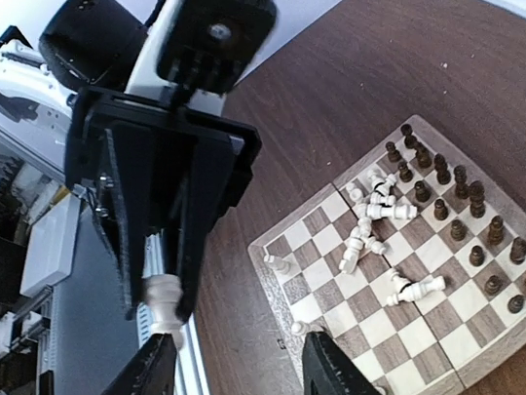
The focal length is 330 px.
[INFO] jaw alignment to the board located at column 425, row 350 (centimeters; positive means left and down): [-17.2, 15.6]
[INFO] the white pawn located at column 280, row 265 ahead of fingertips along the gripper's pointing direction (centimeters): 23.5
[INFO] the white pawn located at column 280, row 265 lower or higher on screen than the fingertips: higher
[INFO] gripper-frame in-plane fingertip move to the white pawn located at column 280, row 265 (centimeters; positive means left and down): [-5.1, 16.0]
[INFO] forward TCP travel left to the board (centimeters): 9.0
